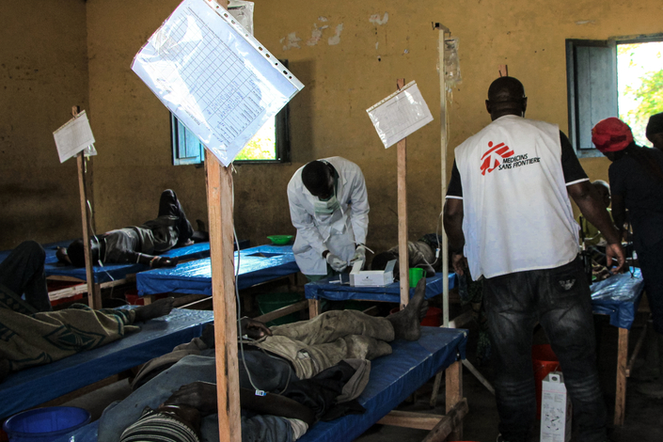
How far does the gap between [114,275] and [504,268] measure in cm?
284

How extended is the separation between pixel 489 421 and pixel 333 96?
3203mm

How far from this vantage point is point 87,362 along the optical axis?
287cm

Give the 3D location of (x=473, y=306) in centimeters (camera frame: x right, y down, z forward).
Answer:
(83, 50, 396)

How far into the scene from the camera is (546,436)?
2.99 m

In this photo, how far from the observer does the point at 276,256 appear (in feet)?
16.3

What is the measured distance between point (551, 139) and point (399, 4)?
121 inches

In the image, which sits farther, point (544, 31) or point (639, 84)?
point (639, 84)

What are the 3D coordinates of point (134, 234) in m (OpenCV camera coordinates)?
(-1.41, 0.10, 5.07)

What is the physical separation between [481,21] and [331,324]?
3262 millimetres

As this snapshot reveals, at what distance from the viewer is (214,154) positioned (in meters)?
1.45

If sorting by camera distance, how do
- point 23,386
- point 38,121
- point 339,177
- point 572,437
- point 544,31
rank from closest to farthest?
point 23,386 < point 572,437 < point 339,177 < point 544,31 < point 38,121

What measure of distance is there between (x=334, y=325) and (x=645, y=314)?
2.75m

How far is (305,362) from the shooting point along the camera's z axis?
2424mm

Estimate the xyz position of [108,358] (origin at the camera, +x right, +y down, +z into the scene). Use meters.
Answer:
(-0.92, 0.57, 2.95)

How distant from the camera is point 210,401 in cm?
194

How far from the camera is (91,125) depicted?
690cm

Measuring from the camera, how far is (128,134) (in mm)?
6681

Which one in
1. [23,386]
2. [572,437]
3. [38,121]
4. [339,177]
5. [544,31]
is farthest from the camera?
[38,121]

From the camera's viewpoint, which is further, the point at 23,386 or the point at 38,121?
the point at 38,121

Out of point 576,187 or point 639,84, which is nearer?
point 576,187

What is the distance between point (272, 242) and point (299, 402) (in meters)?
3.78

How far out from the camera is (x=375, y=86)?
18.2 feet
